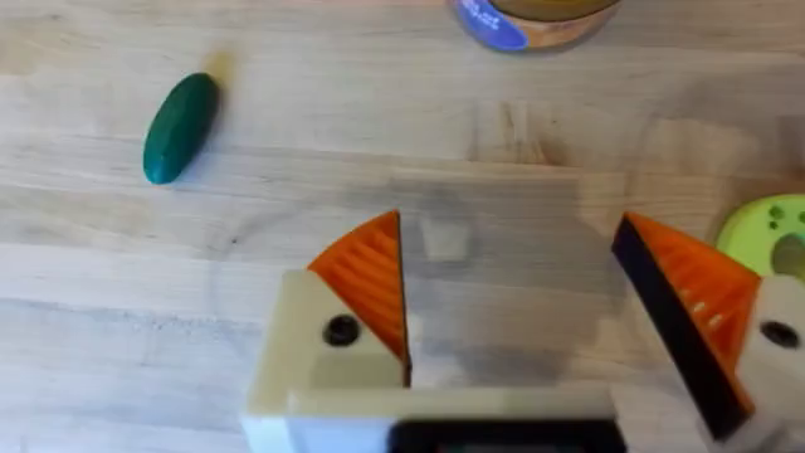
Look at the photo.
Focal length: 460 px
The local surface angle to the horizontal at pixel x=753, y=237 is 12 degrees.
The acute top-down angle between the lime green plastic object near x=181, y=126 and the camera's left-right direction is 67 degrees.
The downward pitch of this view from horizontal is 81 degrees.
